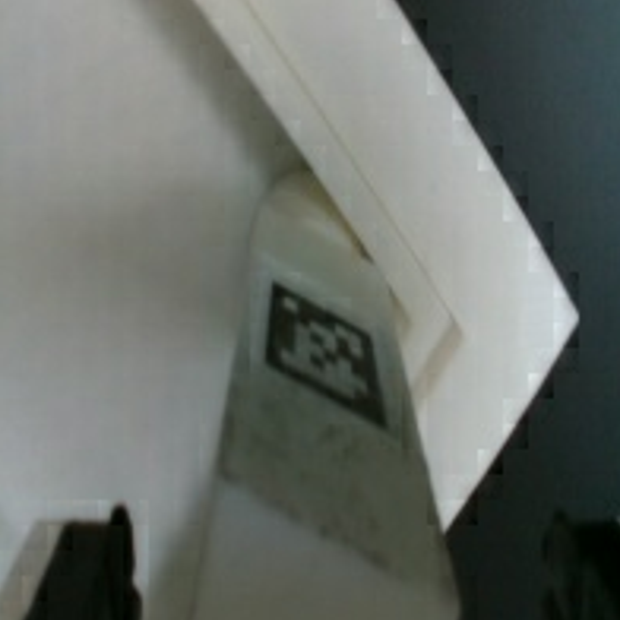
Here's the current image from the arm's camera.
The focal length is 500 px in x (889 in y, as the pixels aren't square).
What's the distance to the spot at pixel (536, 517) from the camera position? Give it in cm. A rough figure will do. About 17cm from the camera.
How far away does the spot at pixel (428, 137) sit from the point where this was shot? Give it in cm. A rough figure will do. Close to 11cm.
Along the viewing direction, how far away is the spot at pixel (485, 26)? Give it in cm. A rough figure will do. I'd estimate 13cm.
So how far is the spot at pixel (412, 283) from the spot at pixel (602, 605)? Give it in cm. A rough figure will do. About 6cm, straight-line.
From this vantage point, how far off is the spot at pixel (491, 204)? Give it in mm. Approximately 113mm.
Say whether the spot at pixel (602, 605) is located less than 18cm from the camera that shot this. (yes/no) yes
